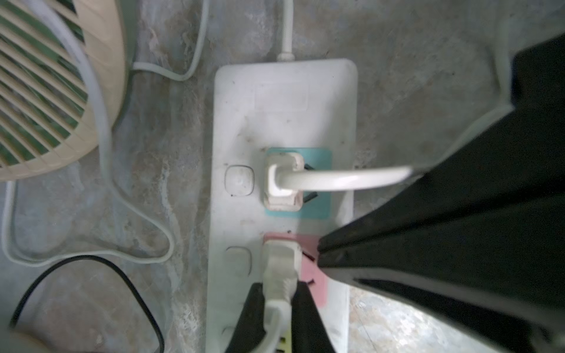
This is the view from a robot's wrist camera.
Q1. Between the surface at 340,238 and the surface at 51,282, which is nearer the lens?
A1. surface at 340,238

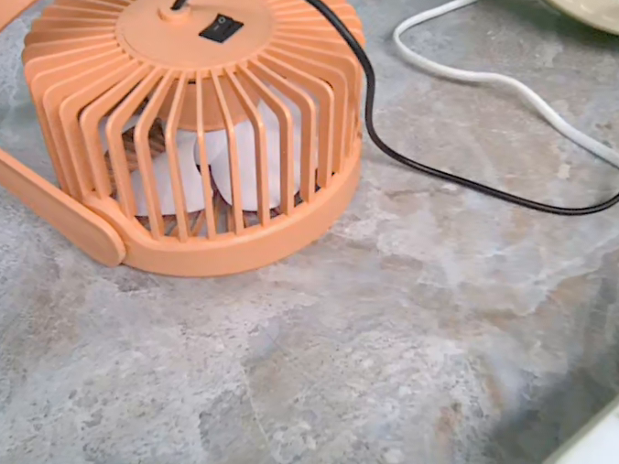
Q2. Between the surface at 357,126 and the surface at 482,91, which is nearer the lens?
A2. surface at 357,126

